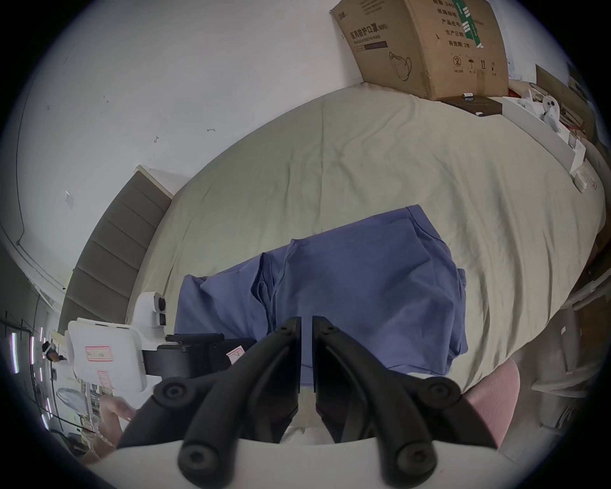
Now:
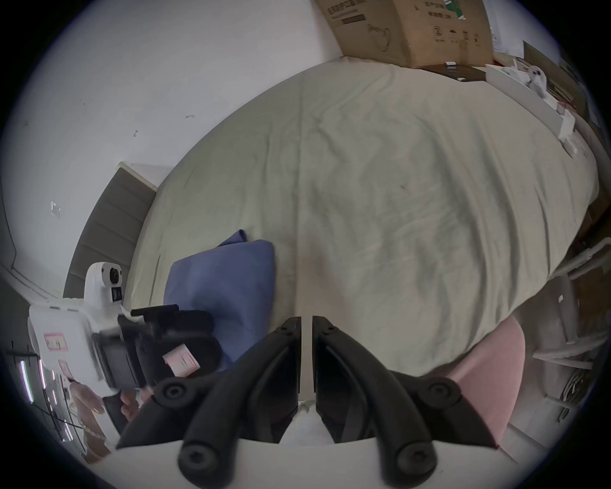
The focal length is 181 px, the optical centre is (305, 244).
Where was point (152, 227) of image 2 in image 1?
[165, 236]
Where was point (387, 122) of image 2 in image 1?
[408, 162]
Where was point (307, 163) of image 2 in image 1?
[328, 199]
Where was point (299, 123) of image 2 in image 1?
[321, 153]
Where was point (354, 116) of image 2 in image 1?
[375, 153]
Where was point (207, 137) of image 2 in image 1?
[226, 153]
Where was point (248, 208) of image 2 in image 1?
[268, 238]
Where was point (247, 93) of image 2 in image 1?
[268, 112]
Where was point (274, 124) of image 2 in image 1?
[295, 151]
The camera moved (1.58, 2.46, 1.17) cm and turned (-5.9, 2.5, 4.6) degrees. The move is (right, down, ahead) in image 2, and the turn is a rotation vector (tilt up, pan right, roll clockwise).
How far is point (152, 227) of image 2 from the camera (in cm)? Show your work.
Same point in image 1: (165, 236)
Lens distortion: too large to triangulate
Depth ≈ 61.2 cm
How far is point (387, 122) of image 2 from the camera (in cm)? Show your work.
Same point in image 1: (408, 162)
Lens distortion: too large to triangulate
Depth ≈ 24.8 cm
